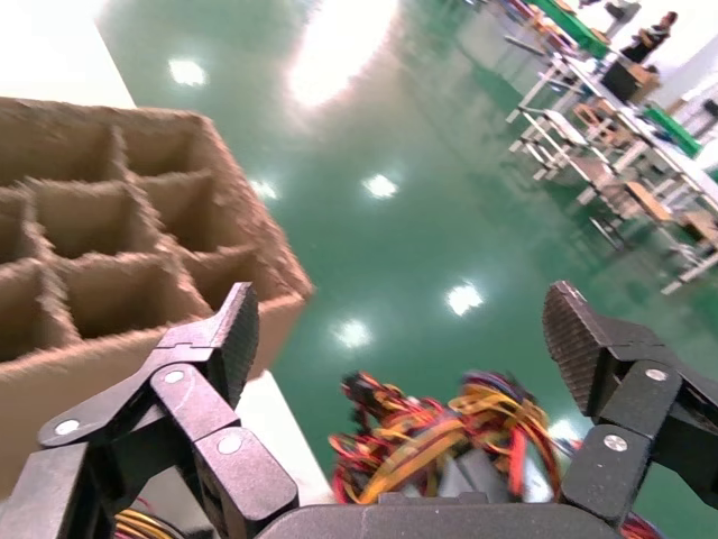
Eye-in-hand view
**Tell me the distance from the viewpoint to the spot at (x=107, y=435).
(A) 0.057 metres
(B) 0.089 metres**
B

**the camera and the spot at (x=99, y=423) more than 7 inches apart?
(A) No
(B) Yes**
A

